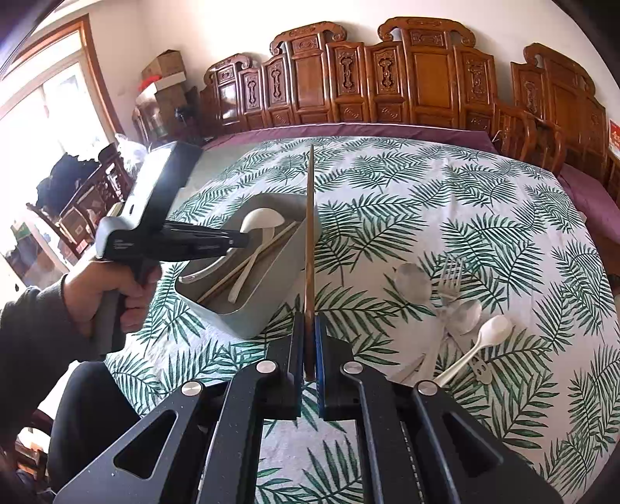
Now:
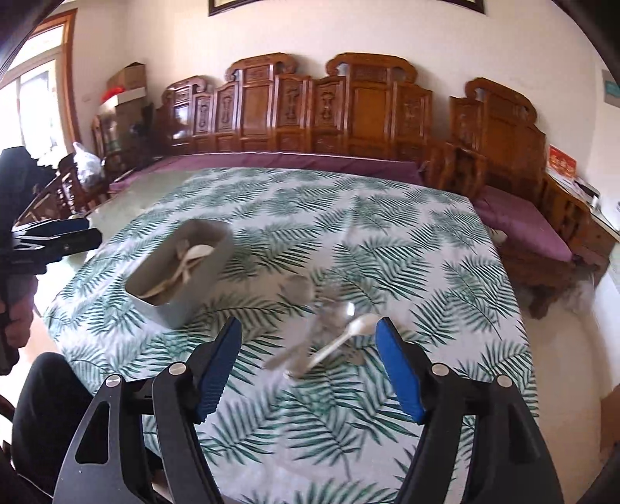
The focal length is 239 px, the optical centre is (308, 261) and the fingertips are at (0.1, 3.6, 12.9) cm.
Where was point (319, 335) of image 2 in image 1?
[443, 346]
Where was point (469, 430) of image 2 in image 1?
out of view
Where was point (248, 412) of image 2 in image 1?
[351, 454]
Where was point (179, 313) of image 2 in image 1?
[252, 317]
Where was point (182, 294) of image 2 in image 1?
[256, 290]
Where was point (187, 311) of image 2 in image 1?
[263, 315]
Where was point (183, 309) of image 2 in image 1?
[257, 312]
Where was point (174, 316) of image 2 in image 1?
[245, 322]
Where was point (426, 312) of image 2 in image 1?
[546, 311]
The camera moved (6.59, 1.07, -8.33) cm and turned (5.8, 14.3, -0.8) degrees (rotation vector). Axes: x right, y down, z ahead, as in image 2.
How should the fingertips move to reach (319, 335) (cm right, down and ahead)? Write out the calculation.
Match in image 1: (443, 346)
Lens distortion: too large to triangulate
Estimated depth ≈ 29.9 cm
Right of the camera ≈ 1.4 cm
Down from the camera ≈ 9.6 cm
From the fingertips = (right, down, depth) - fingertips = (1.4, 9.6, 29.9) - (0.1, 3.6, 12.9) = (1.3, 6.0, 17.0) cm
Between the fingers? no
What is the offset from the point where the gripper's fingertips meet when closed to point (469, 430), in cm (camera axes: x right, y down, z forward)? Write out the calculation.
Match in image 1: out of view, so can't triangulate
Estimated depth ≈ 17.8 cm
Right of the camera ≈ 18.9 cm
Down from the camera ≈ 19.8 cm
From the fingertips = (right, down, depth) - fingertips = (18.9, 19.8, 17.8) - (0.1, 3.6, 12.9) = (18.8, 16.2, 4.9) cm
Between the fingers? no
